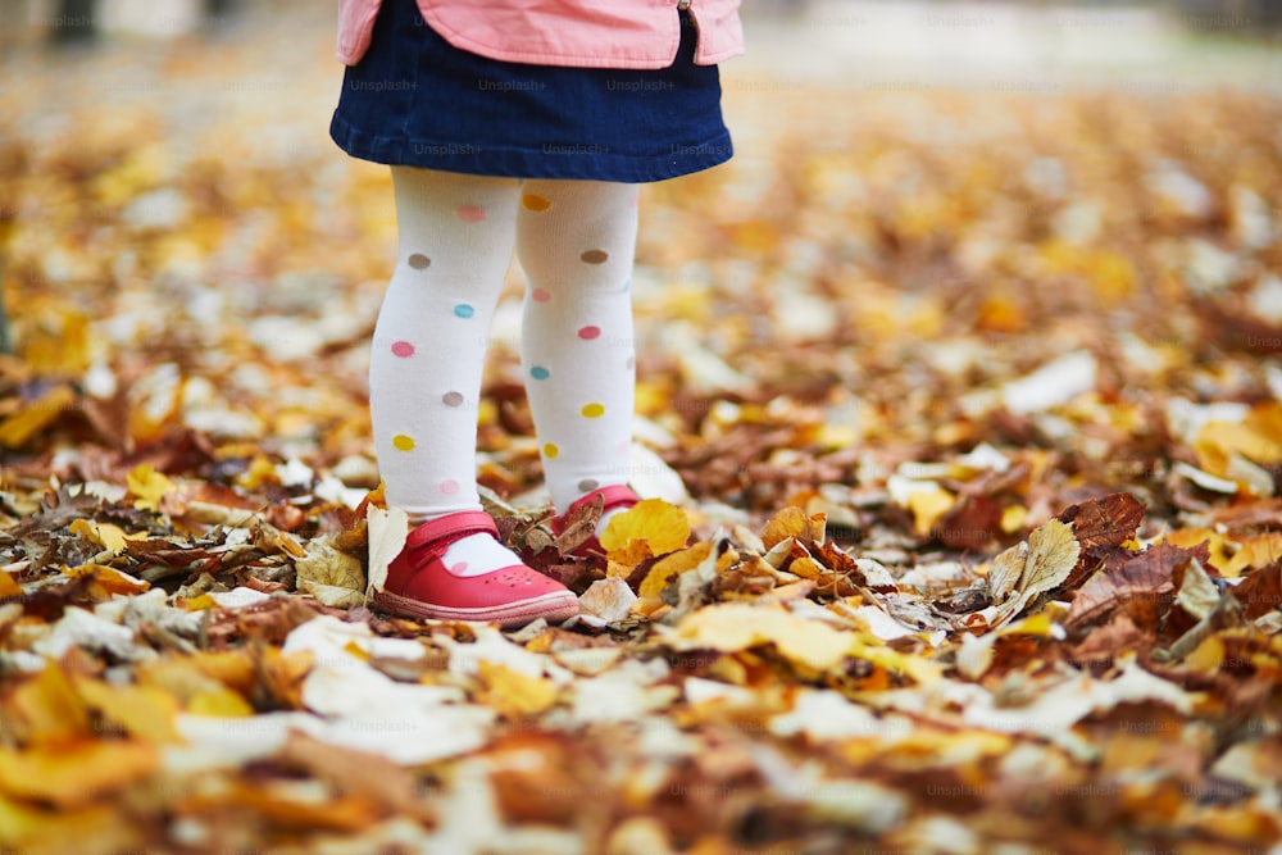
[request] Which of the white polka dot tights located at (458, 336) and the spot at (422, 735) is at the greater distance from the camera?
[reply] The white polka dot tights located at (458, 336).
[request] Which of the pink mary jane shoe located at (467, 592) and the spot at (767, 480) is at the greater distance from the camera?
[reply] The spot at (767, 480).
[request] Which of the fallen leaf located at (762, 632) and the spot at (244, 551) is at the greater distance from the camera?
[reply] The spot at (244, 551).
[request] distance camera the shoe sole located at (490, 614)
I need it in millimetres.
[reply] It's roughly 1232 millimetres from the lens.
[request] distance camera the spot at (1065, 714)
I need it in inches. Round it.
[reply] That's 43 inches.
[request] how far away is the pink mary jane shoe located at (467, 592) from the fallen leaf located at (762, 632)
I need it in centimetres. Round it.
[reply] 22 centimetres or so.
